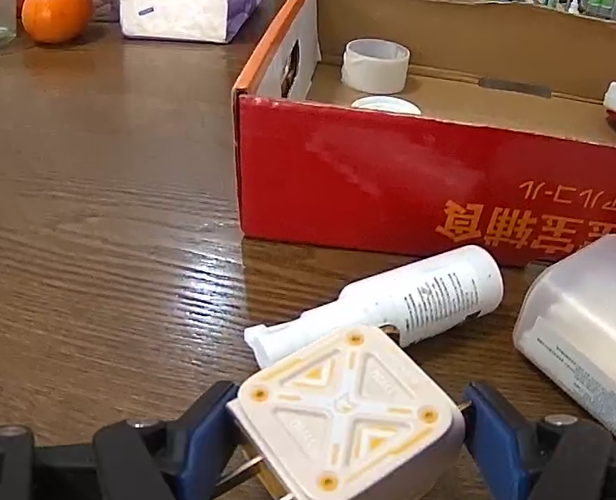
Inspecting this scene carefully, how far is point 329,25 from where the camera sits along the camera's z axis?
0.43 metres

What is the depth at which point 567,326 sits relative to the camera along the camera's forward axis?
19.2cm

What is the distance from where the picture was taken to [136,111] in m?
0.38

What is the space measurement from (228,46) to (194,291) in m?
0.29

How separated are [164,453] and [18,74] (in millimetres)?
424

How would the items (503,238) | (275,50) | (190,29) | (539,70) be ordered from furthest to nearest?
(190,29) > (539,70) > (275,50) > (503,238)

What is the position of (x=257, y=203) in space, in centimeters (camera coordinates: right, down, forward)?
(-2.2, -2.0, 26.2)

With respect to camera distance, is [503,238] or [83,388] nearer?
[83,388]

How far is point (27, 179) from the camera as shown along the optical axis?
31.1 cm

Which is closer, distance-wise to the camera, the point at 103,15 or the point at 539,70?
the point at 539,70

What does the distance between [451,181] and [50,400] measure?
0.578ft

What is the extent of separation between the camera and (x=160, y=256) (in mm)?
265

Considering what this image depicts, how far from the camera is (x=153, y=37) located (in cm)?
48.8

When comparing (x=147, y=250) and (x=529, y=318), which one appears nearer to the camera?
(x=529, y=318)

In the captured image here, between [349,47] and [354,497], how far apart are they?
0.35 metres

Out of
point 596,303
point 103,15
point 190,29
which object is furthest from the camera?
point 103,15

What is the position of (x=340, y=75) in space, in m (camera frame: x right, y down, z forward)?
(0.022, -0.127, 0.429)

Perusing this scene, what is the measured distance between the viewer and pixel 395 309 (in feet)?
0.68

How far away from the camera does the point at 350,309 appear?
0.684ft

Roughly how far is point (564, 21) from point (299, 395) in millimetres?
385

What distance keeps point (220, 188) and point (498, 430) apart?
225 mm

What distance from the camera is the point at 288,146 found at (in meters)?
0.24

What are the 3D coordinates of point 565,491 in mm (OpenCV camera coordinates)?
(36, 35, 76)
